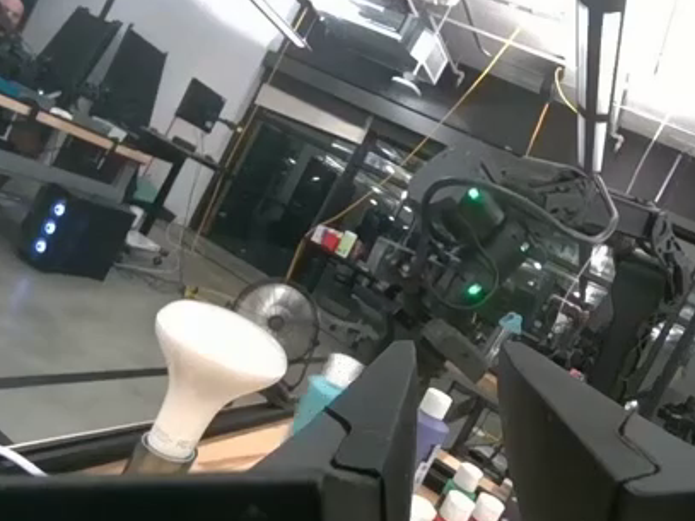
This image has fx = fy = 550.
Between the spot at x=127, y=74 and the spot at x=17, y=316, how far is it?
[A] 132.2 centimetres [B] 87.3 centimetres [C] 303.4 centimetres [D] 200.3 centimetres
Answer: D
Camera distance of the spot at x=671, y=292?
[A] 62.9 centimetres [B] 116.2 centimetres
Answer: A
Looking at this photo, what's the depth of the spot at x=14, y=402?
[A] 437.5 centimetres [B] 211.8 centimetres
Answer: B
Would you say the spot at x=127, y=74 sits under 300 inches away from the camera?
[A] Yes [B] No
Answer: A
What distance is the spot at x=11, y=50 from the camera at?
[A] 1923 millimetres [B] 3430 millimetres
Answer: B
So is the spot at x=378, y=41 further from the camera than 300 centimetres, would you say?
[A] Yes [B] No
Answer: A
